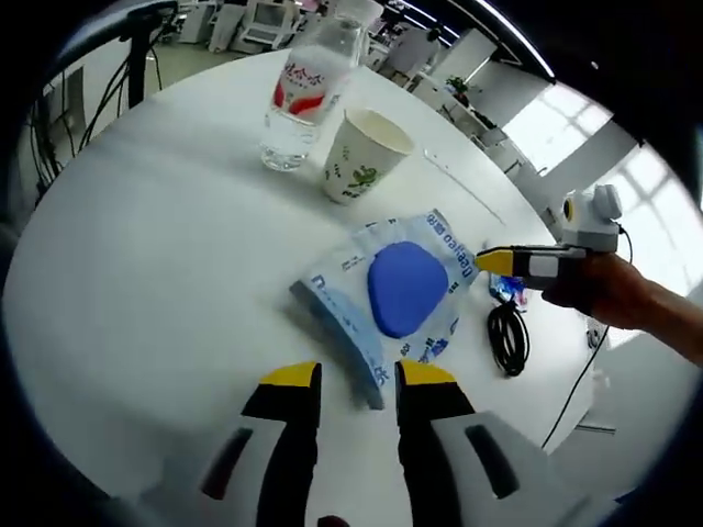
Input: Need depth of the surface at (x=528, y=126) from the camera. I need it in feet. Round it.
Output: 9 feet
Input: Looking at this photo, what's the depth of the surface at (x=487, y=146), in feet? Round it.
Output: 8 feet
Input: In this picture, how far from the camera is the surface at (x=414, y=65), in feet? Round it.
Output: 6 feet
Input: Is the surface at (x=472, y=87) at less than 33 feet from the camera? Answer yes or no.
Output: Yes
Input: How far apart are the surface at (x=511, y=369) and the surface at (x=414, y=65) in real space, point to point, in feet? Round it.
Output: 9 feet
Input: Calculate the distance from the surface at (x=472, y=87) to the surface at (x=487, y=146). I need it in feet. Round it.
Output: 12 feet
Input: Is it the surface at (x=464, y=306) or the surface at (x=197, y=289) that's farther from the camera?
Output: The surface at (x=464, y=306)
